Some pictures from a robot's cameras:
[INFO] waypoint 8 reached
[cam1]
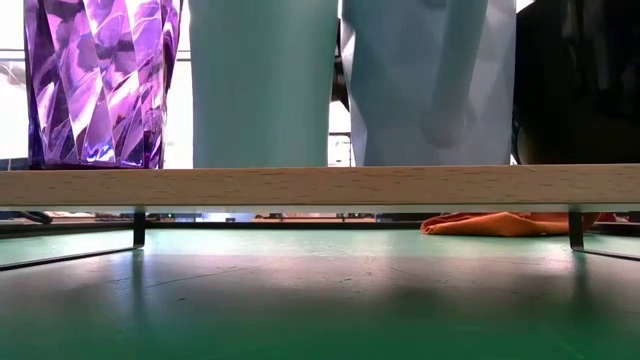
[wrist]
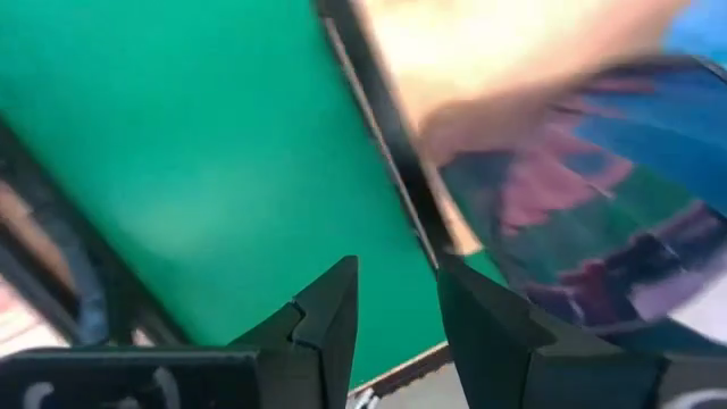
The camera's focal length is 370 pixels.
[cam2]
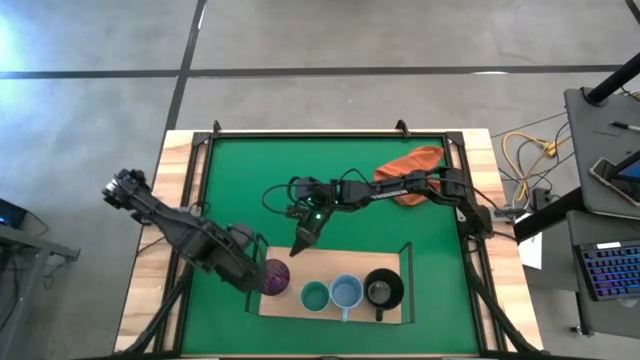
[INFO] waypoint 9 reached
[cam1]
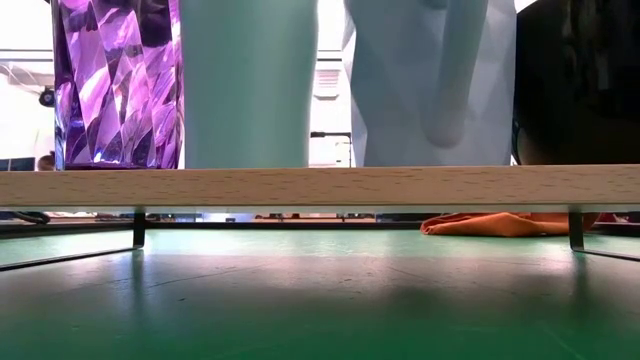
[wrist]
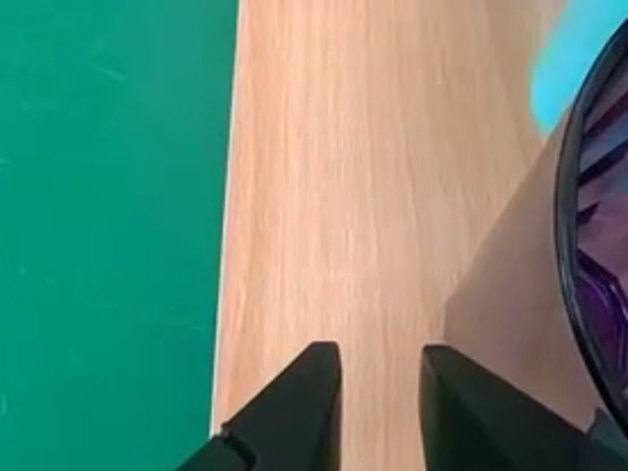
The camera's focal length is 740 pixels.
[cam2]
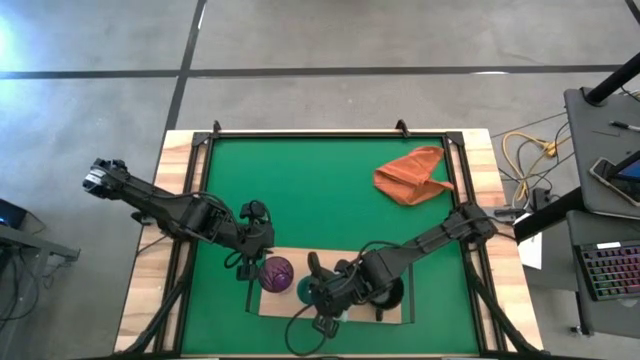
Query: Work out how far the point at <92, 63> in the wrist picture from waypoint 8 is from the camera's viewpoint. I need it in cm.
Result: 26.6cm
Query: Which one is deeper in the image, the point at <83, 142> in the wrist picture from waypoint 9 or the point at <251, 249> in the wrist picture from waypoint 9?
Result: the point at <83, 142> in the wrist picture from waypoint 9
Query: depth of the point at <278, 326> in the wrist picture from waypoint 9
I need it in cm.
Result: 24.8cm
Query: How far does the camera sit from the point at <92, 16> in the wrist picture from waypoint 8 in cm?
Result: 25.7cm
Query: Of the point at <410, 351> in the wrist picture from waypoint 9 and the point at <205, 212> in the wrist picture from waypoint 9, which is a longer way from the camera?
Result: the point at <205, 212> in the wrist picture from waypoint 9
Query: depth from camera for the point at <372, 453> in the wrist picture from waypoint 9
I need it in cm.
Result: 24.0cm
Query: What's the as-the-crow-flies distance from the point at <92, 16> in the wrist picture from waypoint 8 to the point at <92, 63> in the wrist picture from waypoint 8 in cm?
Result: 3.1cm
